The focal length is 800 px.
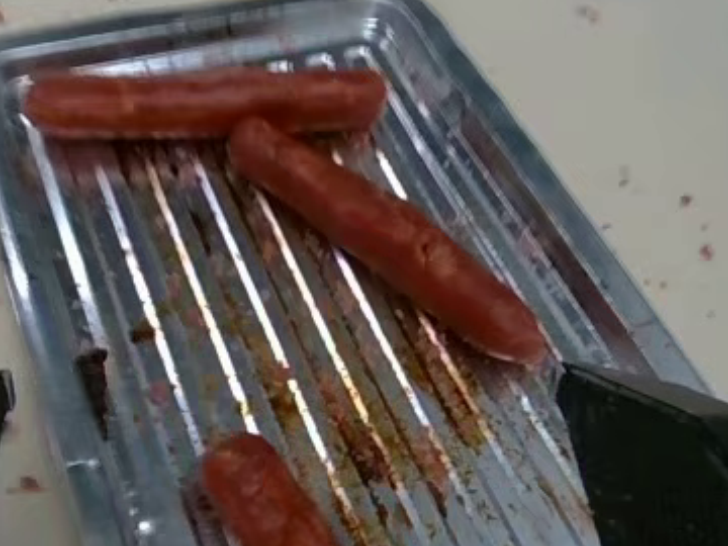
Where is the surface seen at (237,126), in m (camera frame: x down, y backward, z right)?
(-0.038, -0.210, -0.033)

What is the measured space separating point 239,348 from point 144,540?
0.169 ft

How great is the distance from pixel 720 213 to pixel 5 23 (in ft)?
0.76

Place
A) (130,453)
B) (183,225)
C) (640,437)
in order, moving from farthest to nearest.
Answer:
(183,225)
(130,453)
(640,437)

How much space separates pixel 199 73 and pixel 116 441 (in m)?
0.10

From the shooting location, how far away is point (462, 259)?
198 millimetres

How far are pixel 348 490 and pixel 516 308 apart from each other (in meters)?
0.06

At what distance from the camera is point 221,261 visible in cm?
20.1

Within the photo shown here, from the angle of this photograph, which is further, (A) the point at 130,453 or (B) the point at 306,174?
(B) the point at 306,174

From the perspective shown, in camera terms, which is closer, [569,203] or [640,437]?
[640,437]

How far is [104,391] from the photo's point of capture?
0.17 metres

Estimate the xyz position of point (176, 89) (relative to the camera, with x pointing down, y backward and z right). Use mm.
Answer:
(-48, -206, -49)

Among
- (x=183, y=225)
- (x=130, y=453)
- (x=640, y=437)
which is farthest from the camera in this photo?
(x=183, y=225)

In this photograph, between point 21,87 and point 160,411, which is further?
point 21,87

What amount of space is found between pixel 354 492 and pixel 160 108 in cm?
10.8

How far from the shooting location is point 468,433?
0.19 meters

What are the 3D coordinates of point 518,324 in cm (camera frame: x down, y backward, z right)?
(1.2, -19.7, 3.6)

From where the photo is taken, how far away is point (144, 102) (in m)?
0.20

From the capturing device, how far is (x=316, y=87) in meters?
0.22

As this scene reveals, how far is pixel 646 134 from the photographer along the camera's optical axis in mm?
277

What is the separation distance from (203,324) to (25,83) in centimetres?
9.0

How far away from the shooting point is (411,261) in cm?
19.7

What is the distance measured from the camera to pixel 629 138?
275 mm
